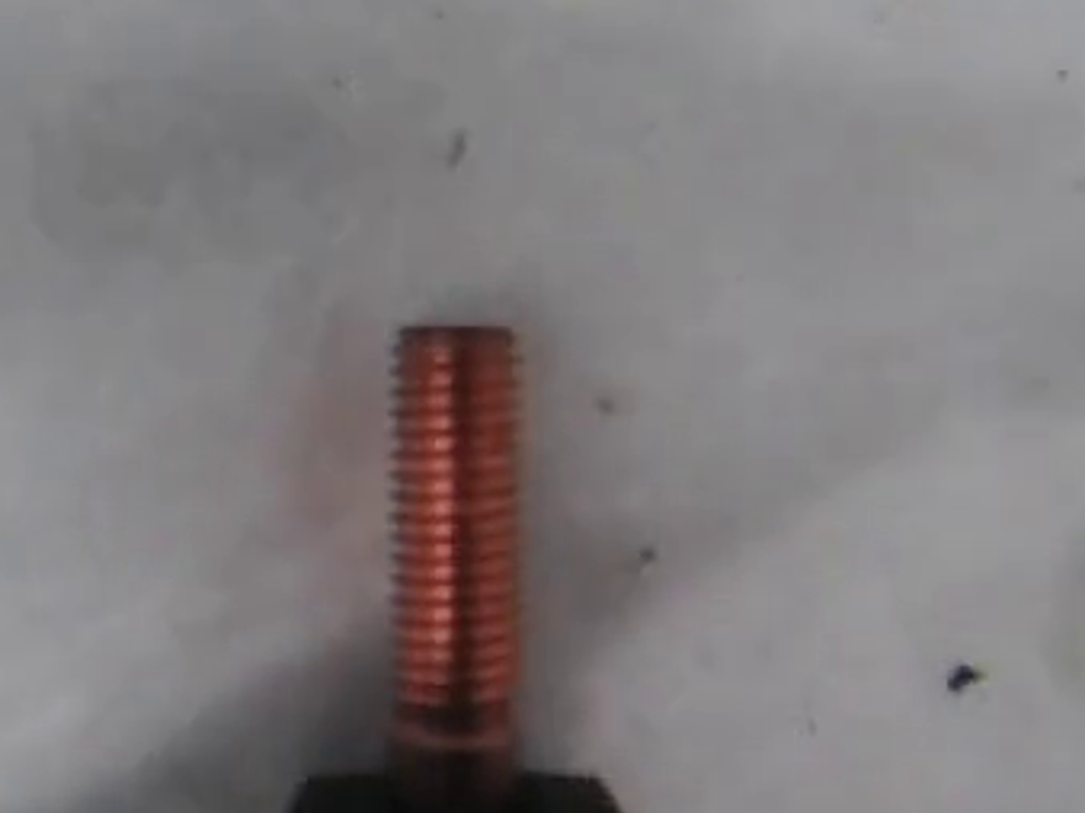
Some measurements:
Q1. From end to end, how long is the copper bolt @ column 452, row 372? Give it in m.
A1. 0.030

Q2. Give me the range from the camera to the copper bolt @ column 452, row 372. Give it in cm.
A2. 11.1

